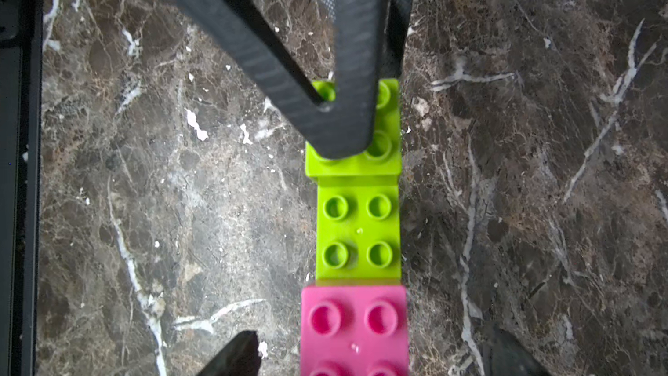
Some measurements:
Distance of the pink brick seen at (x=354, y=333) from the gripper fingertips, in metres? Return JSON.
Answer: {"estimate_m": 0.016}
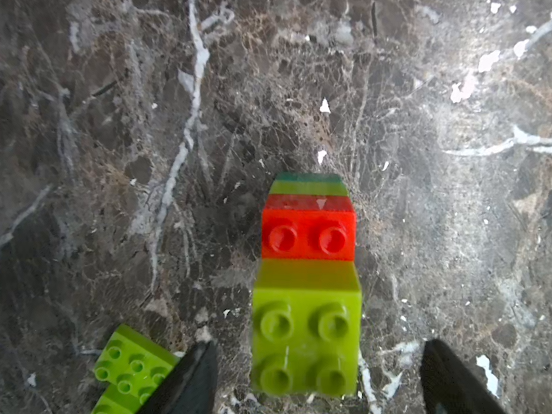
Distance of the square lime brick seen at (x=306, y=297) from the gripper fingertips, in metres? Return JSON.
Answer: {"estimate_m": 0.015}
